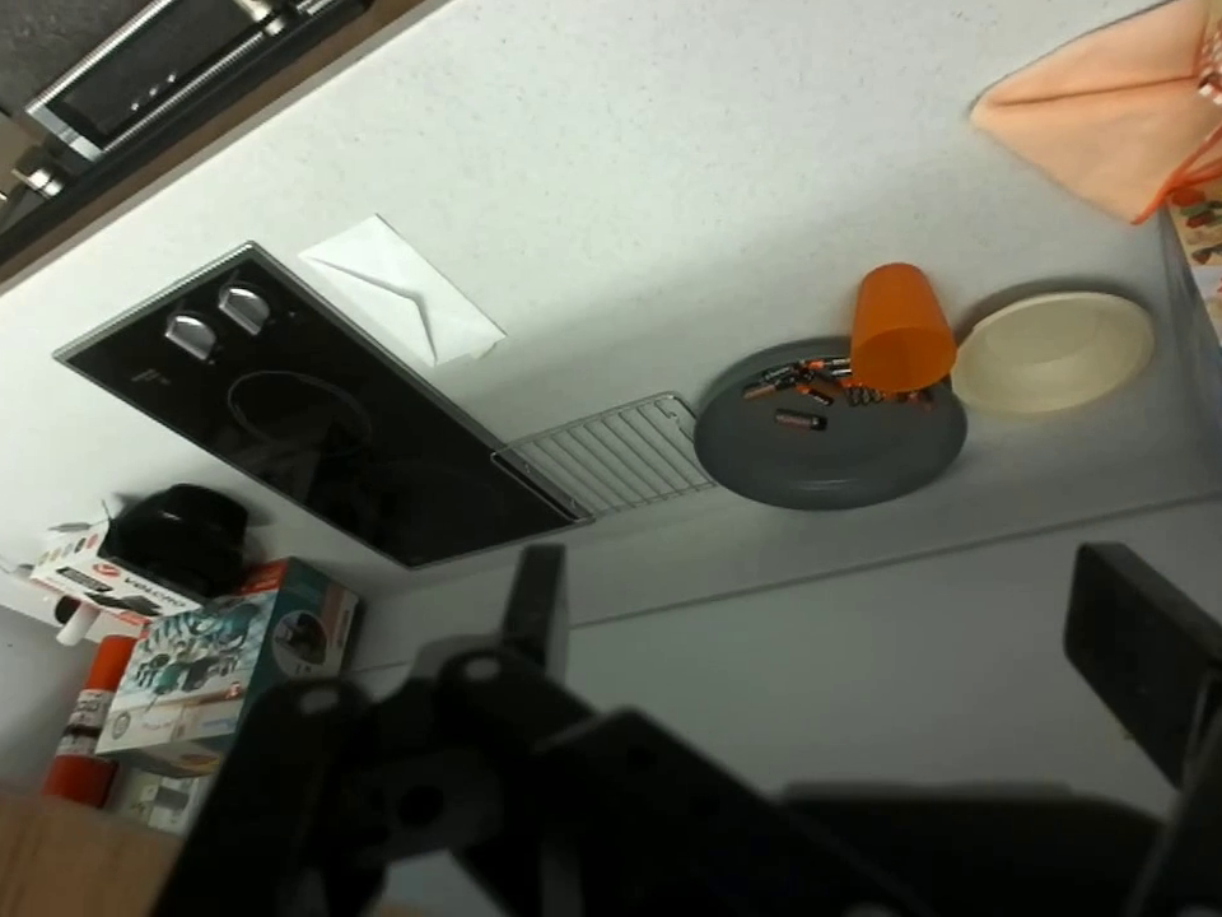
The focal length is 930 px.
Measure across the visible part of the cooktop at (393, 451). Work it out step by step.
Physical size ≈ 47.5 cm
Edge pixels: (152, 299), (528, 536)
Apparent size = √((528 - 152)² + (536 - 299)²) = 444 px
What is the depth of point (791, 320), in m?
0.81
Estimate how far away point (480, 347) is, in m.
0.86
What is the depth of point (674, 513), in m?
1.05
